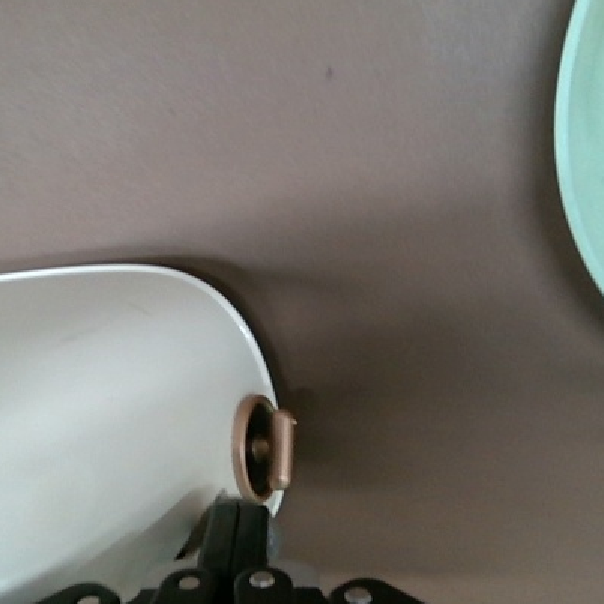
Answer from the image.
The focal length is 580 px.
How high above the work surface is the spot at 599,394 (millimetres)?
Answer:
About 0 millimeters.
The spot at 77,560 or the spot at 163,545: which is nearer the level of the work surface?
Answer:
The spot at 163,545.
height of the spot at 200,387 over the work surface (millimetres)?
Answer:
About 59 millimeters.
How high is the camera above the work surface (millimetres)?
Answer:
About 215 millimeters.
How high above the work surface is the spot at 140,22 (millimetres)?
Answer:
About 0 millimeters.
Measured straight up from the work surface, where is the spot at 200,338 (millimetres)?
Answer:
About 43 millimeters.
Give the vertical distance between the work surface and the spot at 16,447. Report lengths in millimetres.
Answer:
About 124 millimeters.
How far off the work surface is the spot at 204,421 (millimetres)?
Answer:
About 67 millimeters.
